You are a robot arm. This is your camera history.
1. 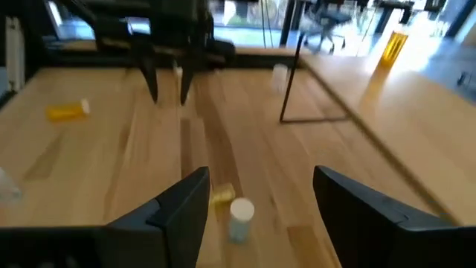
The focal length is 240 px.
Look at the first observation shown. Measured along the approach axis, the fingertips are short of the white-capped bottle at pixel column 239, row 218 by 113 millimeters.
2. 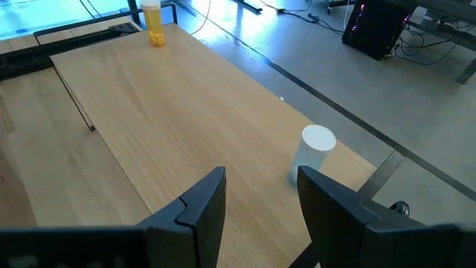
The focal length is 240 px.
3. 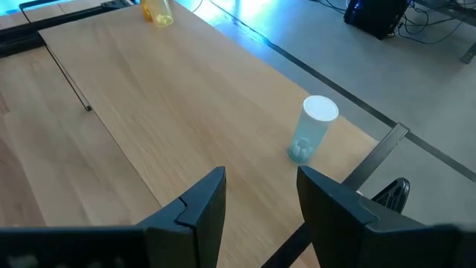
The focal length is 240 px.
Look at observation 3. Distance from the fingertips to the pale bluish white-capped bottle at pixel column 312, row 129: 86 millimeters.
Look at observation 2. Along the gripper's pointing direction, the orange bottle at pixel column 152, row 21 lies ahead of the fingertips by 273 millimeters.
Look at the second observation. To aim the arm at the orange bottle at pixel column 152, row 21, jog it 138 millimeters to the left and 86 millimeters up.
